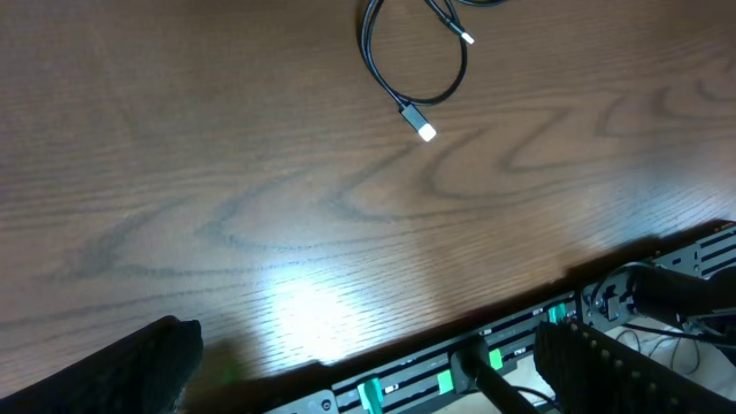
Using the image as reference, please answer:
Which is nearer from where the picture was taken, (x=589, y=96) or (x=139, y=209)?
(x=139, y=209)

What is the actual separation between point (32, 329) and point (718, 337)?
2.070 feet

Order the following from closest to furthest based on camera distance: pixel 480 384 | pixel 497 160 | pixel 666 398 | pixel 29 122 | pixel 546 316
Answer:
pixel 666 398
pixel 29 122
pixel 480 384
pixel 497 160
pixel 546 316

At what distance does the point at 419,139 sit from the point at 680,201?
1.306 ft

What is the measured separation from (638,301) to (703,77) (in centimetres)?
30.9

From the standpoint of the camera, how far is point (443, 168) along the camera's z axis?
1.273 ft

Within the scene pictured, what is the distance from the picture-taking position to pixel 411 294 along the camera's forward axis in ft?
1.300

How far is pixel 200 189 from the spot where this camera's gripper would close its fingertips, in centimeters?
27.3

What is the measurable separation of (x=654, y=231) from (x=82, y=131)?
64.7 centimetres

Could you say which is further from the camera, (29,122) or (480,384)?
(480,384)

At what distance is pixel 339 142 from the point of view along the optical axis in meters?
0.352

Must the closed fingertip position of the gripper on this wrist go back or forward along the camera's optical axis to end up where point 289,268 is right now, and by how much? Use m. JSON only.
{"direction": "forward", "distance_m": 0.258}

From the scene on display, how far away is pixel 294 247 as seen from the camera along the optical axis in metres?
0.352

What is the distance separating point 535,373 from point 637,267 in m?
0.180

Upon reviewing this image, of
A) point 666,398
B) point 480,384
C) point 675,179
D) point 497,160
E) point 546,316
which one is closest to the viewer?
point 666,398

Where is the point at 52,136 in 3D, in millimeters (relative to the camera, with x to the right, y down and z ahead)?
(-245, -55, 284)

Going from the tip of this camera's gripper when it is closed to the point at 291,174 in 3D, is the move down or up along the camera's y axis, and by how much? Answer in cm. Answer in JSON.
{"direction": "up", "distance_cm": 6.4}

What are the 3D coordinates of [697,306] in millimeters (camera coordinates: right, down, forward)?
(337, 102, 382)

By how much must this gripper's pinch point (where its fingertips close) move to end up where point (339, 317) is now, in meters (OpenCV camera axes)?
(-0.030, 0.077, 0.280)

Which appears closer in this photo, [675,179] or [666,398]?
[666,398]

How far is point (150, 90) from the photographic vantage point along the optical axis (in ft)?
0.982

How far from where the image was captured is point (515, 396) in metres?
0.330

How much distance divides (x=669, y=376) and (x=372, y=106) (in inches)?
12.68

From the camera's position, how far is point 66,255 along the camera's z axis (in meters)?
0.297

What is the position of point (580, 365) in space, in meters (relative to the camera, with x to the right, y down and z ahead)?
(0.047, 0.036, 0.083)

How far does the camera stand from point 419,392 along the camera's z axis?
15.41 inches

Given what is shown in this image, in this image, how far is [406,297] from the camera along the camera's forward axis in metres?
0.395
